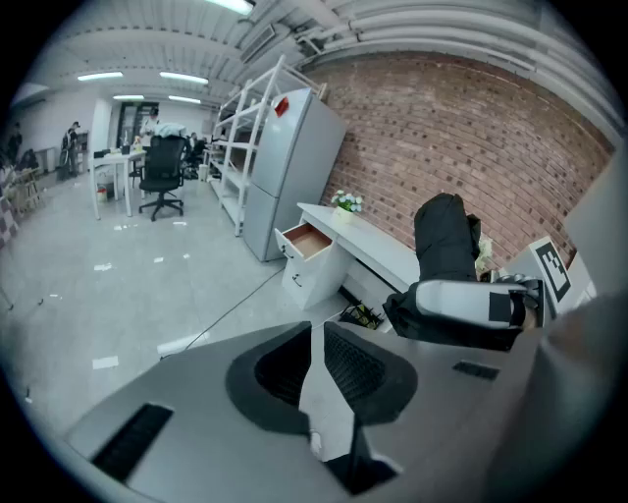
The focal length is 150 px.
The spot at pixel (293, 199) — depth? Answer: 125.3 centimetres
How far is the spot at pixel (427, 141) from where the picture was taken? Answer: 79.8 centimetres
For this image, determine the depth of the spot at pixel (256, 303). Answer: 103.2 centimetres
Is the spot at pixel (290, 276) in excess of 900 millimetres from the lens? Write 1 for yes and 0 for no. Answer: 1
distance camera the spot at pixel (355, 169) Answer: 124.6 centimetres
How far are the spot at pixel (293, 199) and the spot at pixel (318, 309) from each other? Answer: 96.7 centimetres
